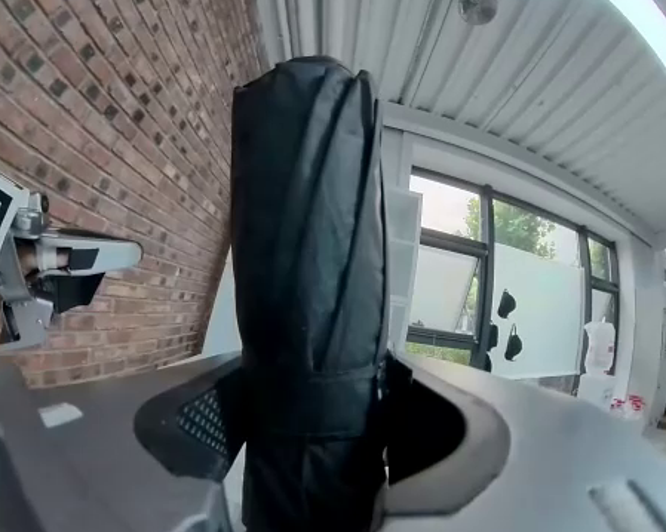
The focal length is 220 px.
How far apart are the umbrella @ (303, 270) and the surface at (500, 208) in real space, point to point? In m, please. 2.62 m
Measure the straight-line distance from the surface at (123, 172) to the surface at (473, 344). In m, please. 2.39 m
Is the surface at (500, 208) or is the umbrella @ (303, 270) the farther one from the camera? the surface at (500, 208)
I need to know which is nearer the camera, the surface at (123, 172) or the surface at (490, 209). the surface at (123, 172)
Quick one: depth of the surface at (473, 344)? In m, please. 1.70 m
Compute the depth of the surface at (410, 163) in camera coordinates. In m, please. 1.62 m
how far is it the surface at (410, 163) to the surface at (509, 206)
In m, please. 1.30 m
